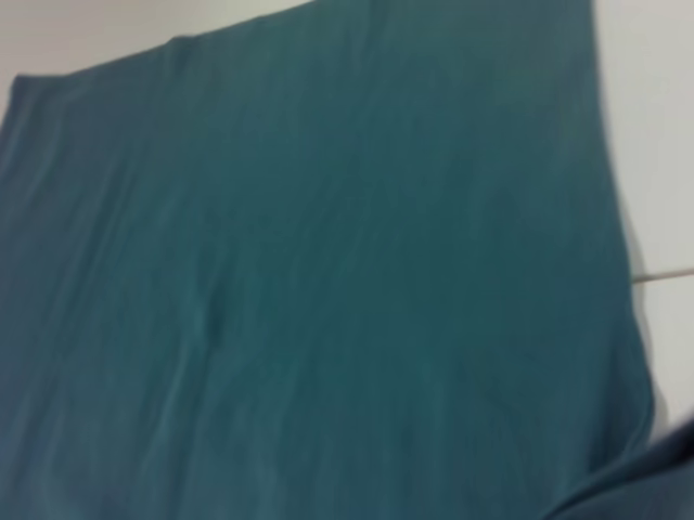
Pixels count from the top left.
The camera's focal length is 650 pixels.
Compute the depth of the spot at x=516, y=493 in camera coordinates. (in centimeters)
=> 28.4 cm.
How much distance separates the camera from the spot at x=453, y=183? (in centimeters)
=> 39.8 cm.
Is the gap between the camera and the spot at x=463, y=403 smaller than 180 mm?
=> Nope.
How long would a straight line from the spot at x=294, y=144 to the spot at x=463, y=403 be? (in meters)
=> 0.241 m.
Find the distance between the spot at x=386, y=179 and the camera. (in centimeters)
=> 42.1 cm.
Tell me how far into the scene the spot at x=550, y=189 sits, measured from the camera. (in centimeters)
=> 37.1 cm.
